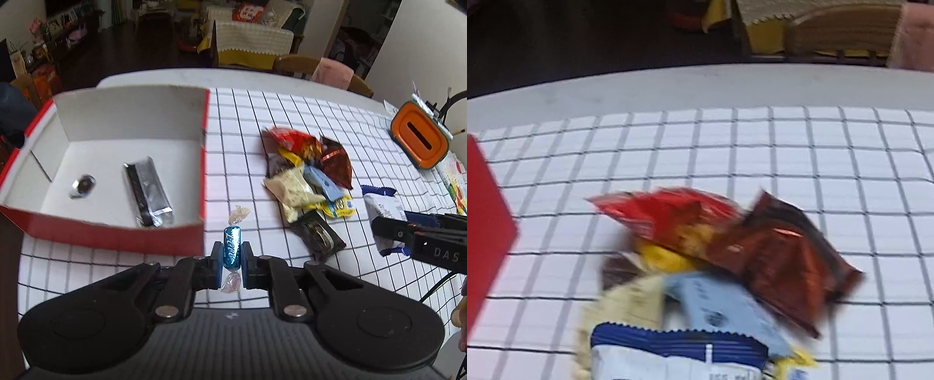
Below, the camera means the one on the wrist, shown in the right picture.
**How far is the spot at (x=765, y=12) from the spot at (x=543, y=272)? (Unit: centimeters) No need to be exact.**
about 178 centimetres

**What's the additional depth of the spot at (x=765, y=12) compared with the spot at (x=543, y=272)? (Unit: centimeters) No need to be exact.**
about 154 centimetres

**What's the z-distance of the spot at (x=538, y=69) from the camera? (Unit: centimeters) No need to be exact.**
about 255 centimetres

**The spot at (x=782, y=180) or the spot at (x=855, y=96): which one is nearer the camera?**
the spot at (x=782, y=180)

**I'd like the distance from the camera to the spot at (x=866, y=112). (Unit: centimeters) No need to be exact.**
about 52 centimetres

